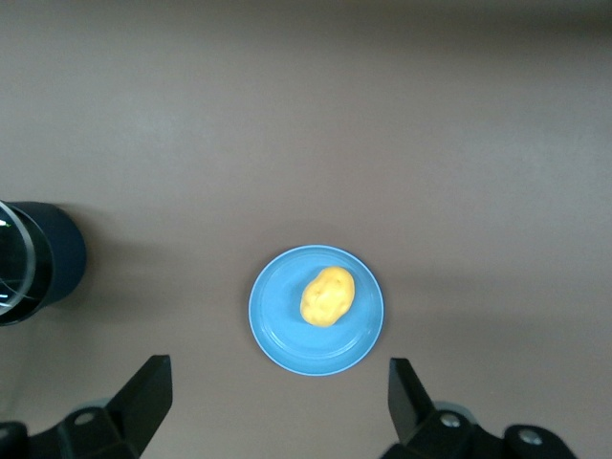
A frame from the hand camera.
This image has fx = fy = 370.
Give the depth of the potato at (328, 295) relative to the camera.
20.3 inches
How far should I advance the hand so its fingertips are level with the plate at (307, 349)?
15.3 inches
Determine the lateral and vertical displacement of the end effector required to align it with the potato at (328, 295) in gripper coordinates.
right by 1.7 inches, down by 2.8 inches
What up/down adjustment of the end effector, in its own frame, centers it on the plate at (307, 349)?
down by 6.6 inches
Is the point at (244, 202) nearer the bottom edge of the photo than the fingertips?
no
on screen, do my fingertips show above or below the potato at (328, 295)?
below
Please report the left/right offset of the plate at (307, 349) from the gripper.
right by 0.5 inches
